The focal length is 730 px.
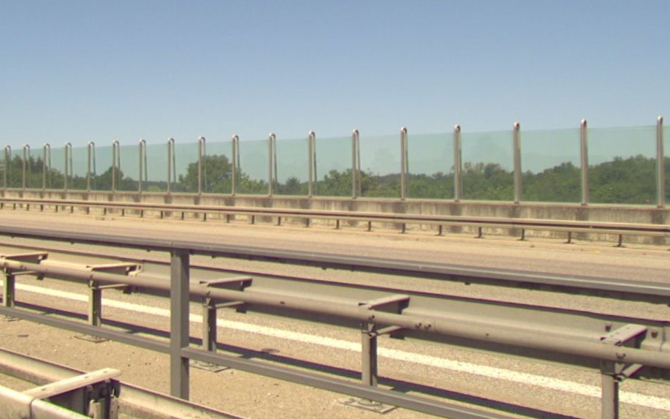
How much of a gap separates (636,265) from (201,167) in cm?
1907

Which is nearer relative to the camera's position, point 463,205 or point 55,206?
point 463,205

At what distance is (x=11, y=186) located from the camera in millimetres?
40731

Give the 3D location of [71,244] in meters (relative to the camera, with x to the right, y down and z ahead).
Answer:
(-6.77, 0.91, 18.18)

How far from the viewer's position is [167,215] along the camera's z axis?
107 feet

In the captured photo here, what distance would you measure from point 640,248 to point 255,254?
11.0 metres

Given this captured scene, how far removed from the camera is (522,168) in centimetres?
2398

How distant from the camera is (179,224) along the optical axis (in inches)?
1196

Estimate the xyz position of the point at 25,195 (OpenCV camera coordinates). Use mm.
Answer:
(-17417, -677, 39143)

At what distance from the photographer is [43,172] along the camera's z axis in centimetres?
3811

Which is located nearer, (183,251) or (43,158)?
(183,251)

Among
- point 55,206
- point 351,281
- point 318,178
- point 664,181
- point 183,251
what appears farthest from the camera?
point 55,206

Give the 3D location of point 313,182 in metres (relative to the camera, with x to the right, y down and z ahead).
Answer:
(-0.89, -1.03, 28.29)

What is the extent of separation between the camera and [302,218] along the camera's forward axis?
2695 cm

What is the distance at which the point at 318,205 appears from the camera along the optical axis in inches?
1105

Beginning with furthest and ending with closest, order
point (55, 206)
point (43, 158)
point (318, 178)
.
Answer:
point (43, 158) > point (55, 206) > point (318, 178)

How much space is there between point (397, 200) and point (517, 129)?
4.85 m

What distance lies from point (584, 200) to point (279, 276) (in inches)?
530

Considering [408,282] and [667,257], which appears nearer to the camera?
[408,282]

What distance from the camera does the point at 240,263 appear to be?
14.5m

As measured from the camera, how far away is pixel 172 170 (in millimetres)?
32809

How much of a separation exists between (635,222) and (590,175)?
1.80 meters

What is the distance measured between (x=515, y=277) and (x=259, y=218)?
1582cm
